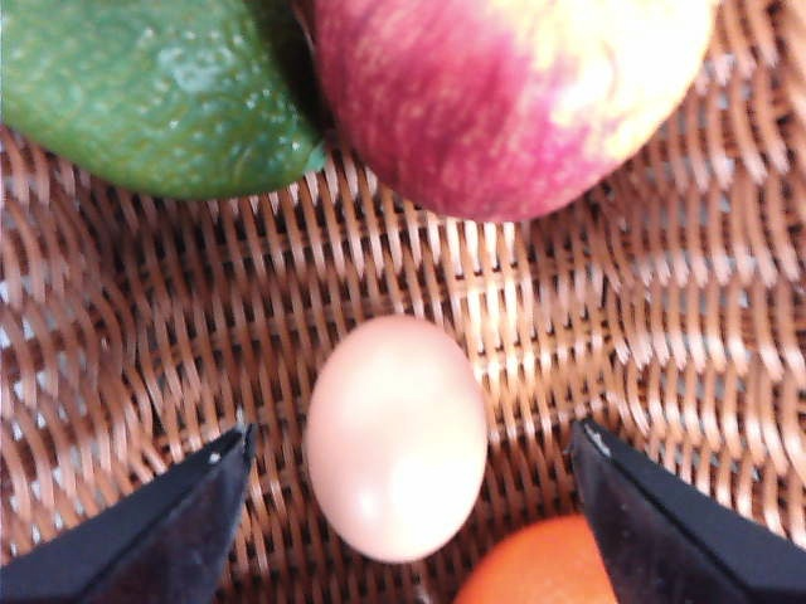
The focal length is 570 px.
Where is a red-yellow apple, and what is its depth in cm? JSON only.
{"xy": [505, 101], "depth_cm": 8.5}
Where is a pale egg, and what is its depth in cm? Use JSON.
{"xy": [397, 433], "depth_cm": 12.3}
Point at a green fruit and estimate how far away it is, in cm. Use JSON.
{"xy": [151, 96], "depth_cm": 10.0}
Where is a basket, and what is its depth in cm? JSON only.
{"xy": [528, 303], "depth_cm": 16.1}
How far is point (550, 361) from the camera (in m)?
0.167
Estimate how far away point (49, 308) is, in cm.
13.2
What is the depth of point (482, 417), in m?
0.135
